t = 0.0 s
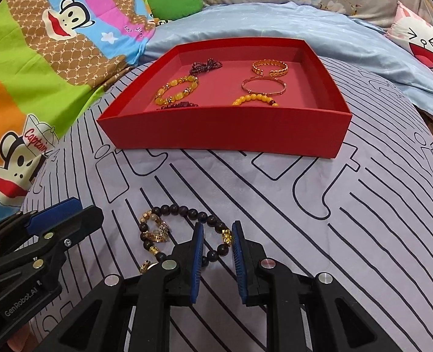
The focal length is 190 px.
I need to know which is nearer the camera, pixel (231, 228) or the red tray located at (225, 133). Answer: The nearer one is pixel (231, 228).
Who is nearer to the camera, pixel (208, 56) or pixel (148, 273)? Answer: That would be pixel (148, 273).
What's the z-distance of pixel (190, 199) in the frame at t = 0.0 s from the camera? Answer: I'd say 15.1cm.
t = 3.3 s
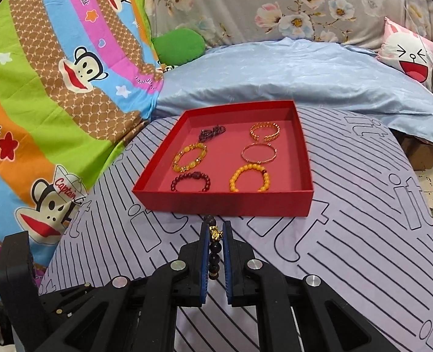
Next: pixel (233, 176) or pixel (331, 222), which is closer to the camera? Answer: The closer one is pixel (331, 222).
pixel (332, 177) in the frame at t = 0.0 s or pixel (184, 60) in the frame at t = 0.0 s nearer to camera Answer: pixel (332, 177) in the frame at t = 0.0 s
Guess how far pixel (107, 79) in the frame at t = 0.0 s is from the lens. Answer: Roughly 38.4cm.
